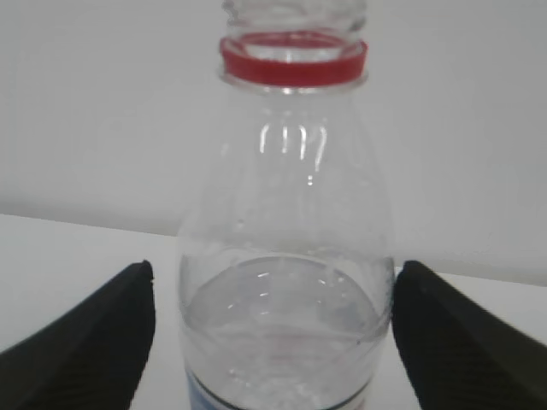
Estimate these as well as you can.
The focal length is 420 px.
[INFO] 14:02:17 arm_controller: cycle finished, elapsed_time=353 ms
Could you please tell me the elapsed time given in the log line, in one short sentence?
The elapsed time was 353 ms.
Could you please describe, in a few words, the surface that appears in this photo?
A plain, pale surface
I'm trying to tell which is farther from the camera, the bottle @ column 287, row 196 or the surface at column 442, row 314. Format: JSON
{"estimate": "bottle @ column 287, row 196"}
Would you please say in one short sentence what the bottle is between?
The bottle is between two black gripper fingers.
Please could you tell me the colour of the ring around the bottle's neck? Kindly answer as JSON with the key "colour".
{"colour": "red"}
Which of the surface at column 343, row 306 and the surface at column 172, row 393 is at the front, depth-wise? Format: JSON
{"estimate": "surface at column 172, row 393"}
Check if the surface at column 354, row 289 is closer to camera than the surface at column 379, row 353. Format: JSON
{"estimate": false}
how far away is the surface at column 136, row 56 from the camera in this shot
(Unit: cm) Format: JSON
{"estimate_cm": 33.3}
